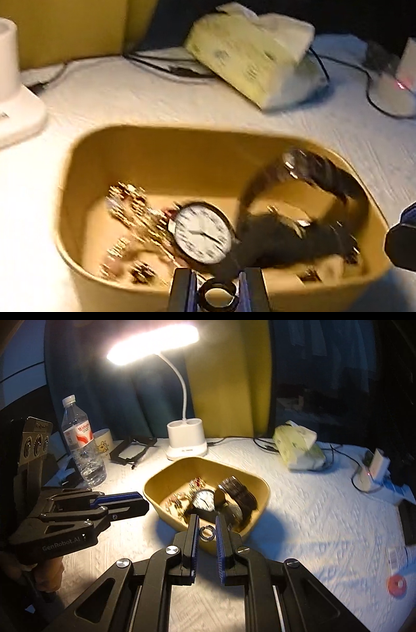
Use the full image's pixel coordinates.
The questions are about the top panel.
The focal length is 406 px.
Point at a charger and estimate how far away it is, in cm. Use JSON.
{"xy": [412, 75], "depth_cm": 43.9}
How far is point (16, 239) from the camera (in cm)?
21.2
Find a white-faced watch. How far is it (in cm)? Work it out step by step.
Location: (200, 234)
Edge pixels: (193, 202), (209, 265)
Apparent size = √((209 - 193)² + (265 - 202)²) = 65 px
Physical size ≈ 3.7 cm
Distance = focal length · physical size / apparent size = 406 · 3.7 / 65 = 23.1 cm
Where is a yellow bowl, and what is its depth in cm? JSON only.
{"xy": [116, 302], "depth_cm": 15.1}
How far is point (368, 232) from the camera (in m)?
0.209
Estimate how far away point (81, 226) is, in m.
0.216
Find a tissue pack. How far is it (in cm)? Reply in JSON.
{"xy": [254, 62], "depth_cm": 36.0}
